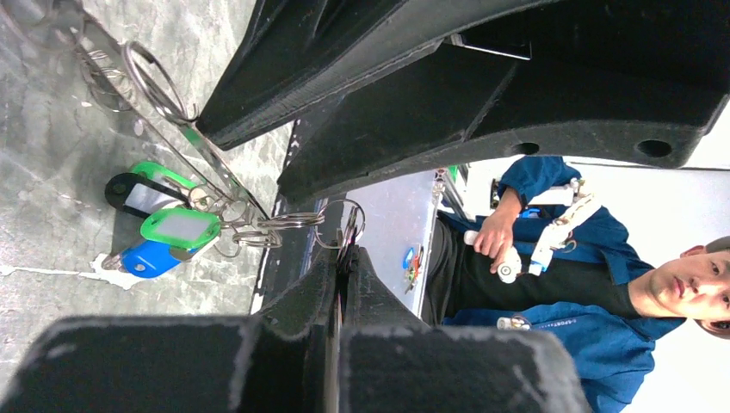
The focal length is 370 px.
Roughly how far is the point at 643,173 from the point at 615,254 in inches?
65.75

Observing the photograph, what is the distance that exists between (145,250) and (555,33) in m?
0.217

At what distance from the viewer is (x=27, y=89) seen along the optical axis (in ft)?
0.539

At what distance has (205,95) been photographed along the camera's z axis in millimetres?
251

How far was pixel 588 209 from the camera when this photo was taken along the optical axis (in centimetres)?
96.2

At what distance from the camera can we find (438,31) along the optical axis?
0.251ft

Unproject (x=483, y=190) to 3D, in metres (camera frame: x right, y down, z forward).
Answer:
(0.337, -0.052, 1.049)

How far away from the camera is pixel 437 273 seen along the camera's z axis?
3.673 ft

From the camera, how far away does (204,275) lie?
0.870ft

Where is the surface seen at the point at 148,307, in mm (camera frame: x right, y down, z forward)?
(-133, 61, 228)

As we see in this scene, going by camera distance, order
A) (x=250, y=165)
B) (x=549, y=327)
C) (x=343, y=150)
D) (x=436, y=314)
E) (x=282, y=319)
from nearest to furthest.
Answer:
(x=282, y=319), (x=343, y=150), (x=250, y=165), (x=549, y=327), (x=436, y=314)

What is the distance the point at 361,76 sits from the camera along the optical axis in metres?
0.085

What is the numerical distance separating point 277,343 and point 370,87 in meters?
0.107

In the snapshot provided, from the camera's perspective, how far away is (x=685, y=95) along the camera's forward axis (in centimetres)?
9.1

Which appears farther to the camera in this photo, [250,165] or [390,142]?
[250,165]

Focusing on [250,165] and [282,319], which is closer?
[282,319]

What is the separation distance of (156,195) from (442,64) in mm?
172
